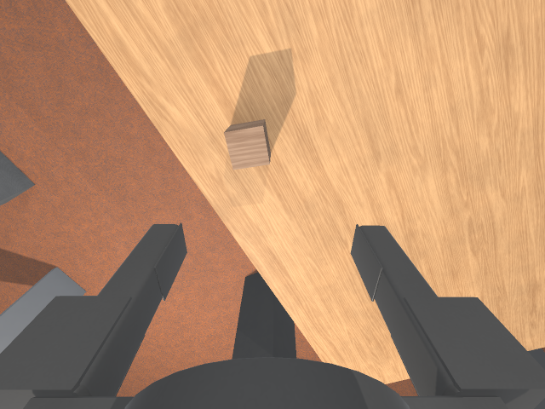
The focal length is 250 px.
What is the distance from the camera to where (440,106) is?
29.7 centimetres

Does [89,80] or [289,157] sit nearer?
[289,157]

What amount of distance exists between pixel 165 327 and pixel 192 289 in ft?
1.52

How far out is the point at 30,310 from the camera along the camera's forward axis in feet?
4.39

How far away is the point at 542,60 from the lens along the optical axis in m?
0.27

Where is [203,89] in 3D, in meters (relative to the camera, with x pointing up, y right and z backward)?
(0.136, -0.081, -0.294)

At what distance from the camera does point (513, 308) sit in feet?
1.49

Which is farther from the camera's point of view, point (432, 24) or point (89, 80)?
point (89, 80)

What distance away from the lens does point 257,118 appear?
0.31 metres

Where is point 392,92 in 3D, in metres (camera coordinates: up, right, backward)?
(0.131, 0.141, -0.291)

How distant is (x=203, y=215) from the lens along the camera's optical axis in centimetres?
134.9

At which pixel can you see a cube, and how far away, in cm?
(248, 144), 27.8 cm

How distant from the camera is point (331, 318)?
18.74 inches

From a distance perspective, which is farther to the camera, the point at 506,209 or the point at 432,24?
the point at 506,209

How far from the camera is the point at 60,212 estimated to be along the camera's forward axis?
4.463 ft

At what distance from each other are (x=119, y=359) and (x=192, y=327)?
6.532 feet

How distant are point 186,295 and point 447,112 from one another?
5.601 ft

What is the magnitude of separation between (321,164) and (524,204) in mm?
301
